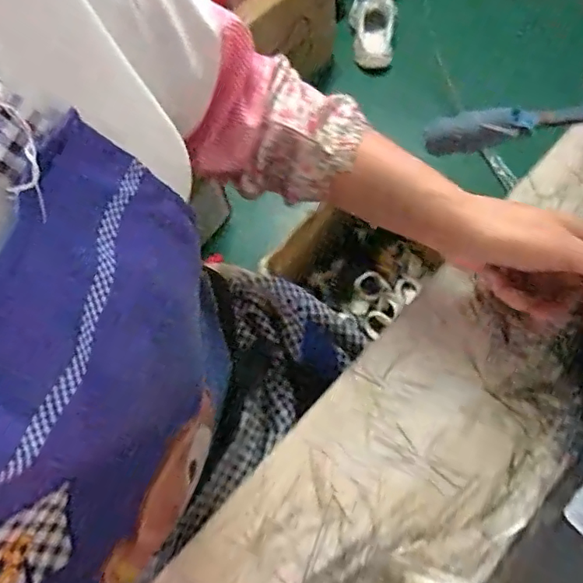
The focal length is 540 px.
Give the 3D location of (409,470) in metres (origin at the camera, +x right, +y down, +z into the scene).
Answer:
(0.086, 0.127, 0.386)

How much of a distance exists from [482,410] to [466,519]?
0.075 meters

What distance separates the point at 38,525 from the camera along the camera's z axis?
24.3 cm

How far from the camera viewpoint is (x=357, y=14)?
1.271 meters

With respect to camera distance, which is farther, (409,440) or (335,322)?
(335,322)

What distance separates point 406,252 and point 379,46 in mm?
585

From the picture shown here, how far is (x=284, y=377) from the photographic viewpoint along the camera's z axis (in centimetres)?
46.6

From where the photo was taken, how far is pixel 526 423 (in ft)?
1.263

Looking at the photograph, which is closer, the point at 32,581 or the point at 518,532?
the point at 32,581

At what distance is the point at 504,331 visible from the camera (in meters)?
0.404

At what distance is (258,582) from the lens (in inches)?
14.79

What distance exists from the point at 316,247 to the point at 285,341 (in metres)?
0.609

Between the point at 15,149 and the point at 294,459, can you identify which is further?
the point at 294,459

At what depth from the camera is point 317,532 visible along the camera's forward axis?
38.1 cm

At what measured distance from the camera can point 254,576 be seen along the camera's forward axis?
37.7 centimetres

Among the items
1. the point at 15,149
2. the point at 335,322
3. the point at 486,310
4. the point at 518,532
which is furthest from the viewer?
the point at 335,322

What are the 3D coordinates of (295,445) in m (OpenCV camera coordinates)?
(0.005, 0.111, 0.400)

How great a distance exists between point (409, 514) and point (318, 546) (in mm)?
66

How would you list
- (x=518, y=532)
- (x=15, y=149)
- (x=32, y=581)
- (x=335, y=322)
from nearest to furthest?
(x=15, y=149), (x=32, y=581), (x=518, y=532), (x=335, y=322)

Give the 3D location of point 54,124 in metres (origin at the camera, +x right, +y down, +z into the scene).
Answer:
(-0.082, -0.059, 0.194)

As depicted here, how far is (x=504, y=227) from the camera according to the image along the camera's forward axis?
0.326 meters

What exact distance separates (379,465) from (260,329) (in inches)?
6.19

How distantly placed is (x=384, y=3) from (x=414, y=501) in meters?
1.195
